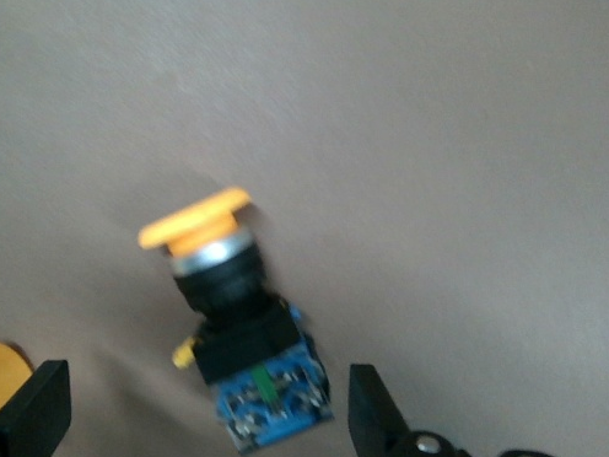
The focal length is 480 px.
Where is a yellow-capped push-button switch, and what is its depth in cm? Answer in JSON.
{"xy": [205, 222], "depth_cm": 14.1}
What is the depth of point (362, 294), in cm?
17.2
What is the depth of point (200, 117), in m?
0.17
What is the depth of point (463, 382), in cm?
17.1
